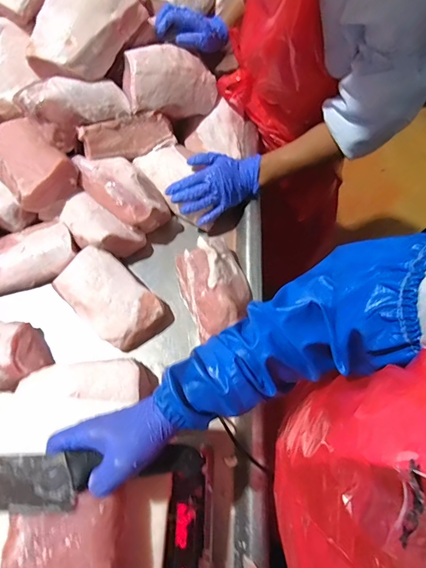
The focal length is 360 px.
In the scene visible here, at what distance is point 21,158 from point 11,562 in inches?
22.32

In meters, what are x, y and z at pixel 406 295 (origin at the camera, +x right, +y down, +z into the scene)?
(0.149, 0.009, 0.277)

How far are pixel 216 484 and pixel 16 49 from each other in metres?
0.812

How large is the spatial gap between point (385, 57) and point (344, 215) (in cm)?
125.7

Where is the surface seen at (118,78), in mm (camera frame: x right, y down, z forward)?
(-172, -371, 659)

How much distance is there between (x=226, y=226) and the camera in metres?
0.686

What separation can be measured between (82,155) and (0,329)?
0.345 meters

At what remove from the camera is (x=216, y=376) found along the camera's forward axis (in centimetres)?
36.2

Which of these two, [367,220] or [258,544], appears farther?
[367,220]

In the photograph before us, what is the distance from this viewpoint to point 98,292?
1.876 feet

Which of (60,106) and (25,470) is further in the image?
(60,106)

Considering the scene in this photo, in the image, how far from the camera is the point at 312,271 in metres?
0.391

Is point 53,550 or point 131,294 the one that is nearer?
point 53,550

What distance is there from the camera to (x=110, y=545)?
1.090ft

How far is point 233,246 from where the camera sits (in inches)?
26.61

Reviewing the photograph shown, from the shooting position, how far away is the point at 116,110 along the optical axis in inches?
25.38

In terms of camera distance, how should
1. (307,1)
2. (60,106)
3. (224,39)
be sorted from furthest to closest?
(224,39), (60,106), (307,1)

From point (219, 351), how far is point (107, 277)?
0.287 metres

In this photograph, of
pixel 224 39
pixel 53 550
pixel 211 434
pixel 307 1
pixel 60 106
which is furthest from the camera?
pixel 224 39

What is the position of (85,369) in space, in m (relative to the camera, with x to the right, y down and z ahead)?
(-0.188, 0.126, 0.519)

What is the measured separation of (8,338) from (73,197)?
10.38 inches

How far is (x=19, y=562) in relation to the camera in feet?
1.057

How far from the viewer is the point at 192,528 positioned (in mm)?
466
